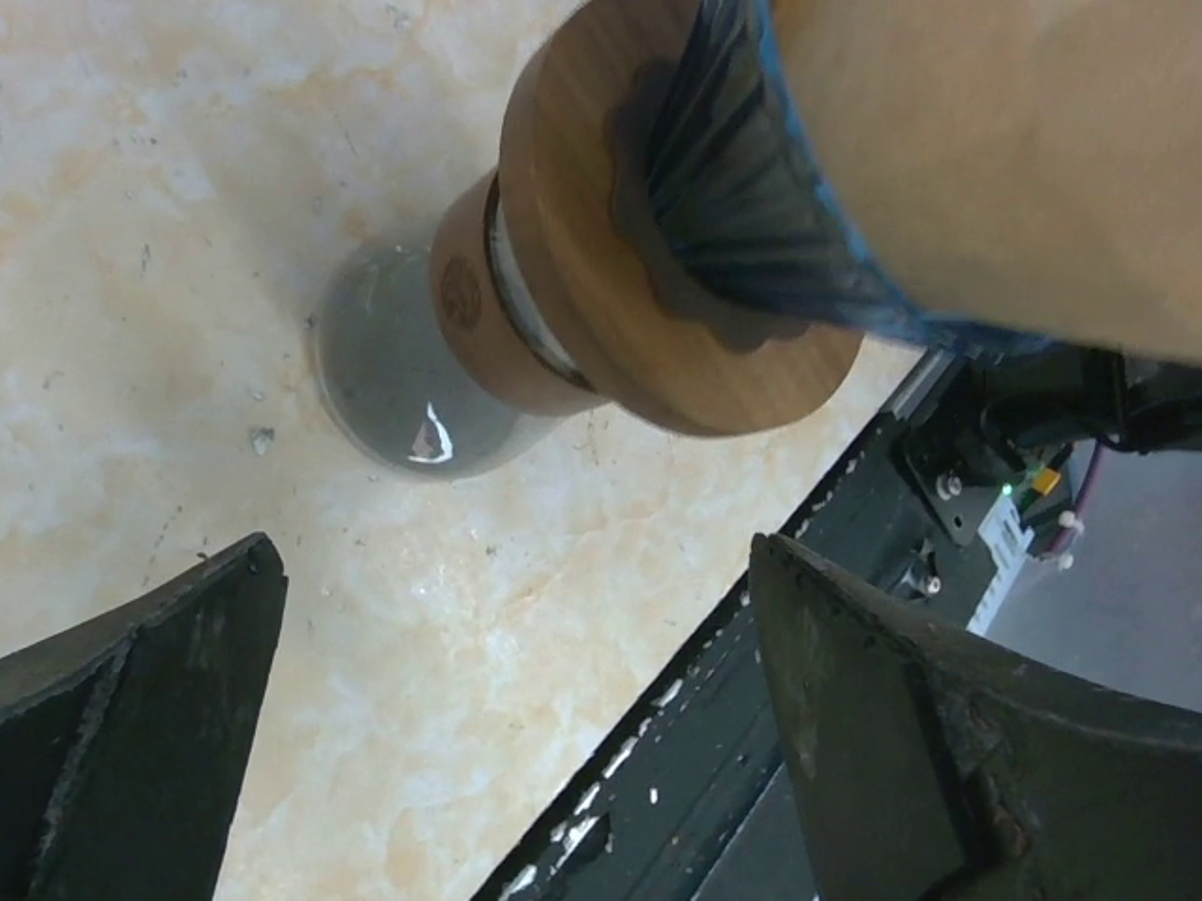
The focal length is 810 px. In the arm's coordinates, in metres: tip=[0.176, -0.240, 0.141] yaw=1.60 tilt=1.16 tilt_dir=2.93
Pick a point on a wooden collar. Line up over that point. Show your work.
Wooden collar: pixel (607, 244)
Where the gripper would land: (321, 592)
Gap right in the picture: about 0.013 m
Gap up in the picture: about 0.059 m
Picture right, in the arm's axes = (cos(yaw), sin(yaw)) = (cos(1.60), sin(1.60)) = (-0.029, 1.000)
Picture up, in the arm's axes = (-sin(yaw), cos(yaw)) = (-1.000, -0.029)
Move = gap right * picture right + gap up * picture up = 0.013 * (-0.029, 1.000) + 0.059 * (-1.000, -0.029) = (-0.059, 0.011) m
Goal = tip + move = (0.176, -0.240) + (-0.059, 0.011) = (0.117, -0.229) m
Distance to move = sqrt((-0.059)^2 + 0.011^2) = 0.060 m
Lined up before moving (within 0.02 m)? 0.060 >= 0.02, so no
